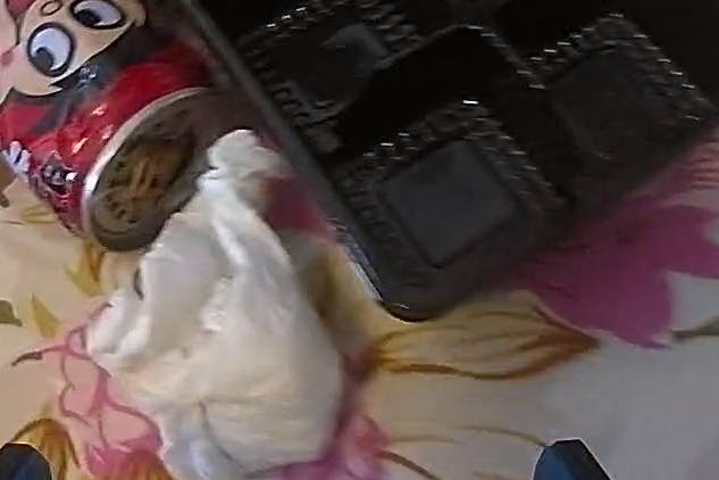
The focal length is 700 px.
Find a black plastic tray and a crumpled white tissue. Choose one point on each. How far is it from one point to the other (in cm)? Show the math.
Black plastic tray: pixel (496, 56), depth ~ 15.2 cm
Crumpled white tissue: pixel (235, 339), depth ~ 13.4 cm
Difference in the image plane ~ 8.5 cm
Depth difference = 15.2 - 13.4 = 1.8 cm
Distance = sqrt(difference in the image plane**2 + depth difference**2) = sqrt(8.5**2 + 1.8**2) = 8.7 cm
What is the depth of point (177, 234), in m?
0.152
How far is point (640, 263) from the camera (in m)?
0.151
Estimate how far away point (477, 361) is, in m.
0.152
